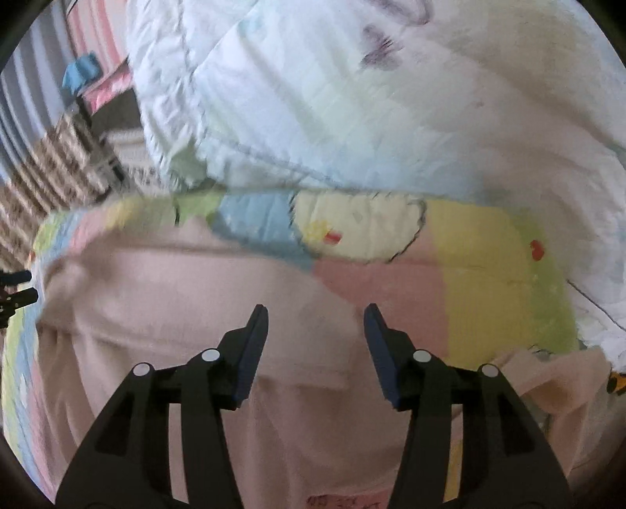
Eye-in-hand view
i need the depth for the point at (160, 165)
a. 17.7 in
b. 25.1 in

a. 17.7 in

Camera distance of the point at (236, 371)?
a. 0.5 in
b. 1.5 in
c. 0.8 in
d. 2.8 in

d. 2.8 in

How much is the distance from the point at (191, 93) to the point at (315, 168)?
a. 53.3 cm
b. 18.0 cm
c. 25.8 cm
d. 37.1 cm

c. 25.8 cm

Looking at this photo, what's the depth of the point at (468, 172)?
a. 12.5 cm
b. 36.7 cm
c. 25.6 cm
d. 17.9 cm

c. 25.6 cm

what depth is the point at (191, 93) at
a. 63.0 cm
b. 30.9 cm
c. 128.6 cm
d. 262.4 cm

b. 30.9 cm

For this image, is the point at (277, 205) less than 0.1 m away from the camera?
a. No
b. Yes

a. No

